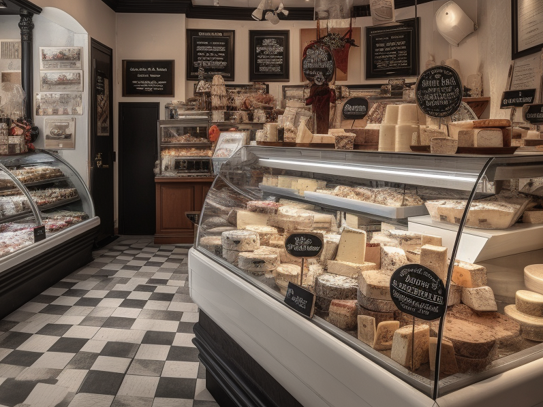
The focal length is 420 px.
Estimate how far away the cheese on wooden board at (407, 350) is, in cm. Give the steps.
Endpoints: (417, 322), (417, 368)
Actual size ≈ 14.1 cm
Apparent size = 368 − 322 = 46 px
Depth = focal length × actual size ÷ apparent size = 420 × 14.1 ÷ 46 = 128.7 cm
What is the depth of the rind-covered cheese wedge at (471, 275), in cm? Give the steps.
Endpoints: (452, 273), (486, 273)
Actual size ≈ 12.5 cm
Apparent size = 486 − 452 = 34 px
Depth = focal length × actual size ÷ apparent size = 420 × 12.5 ÷ 34 = 154.4 cm
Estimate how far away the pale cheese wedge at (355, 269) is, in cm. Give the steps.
Endpoints: (326, 266), (378, 268)
Actual size ≈ 22.9 cm
Apparent size = √((378 − 326)² + (268 − 266)²) = 52 px
Depth = focal length × actual size ÷ apparent size = 420 × 22.9 ÷ 52 = 185.0 cm
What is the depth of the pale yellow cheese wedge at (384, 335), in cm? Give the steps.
Endpoints: (390, 320), (380, 350)
Actual size ≈ 10.4 cm
Apparent size = √((390 − 380)² + (350 − 320)²) = 32 px
Depth = focal length × actual size ÷ apparent size = 420 × 10.4 ÷ 32 = 136.5 cm
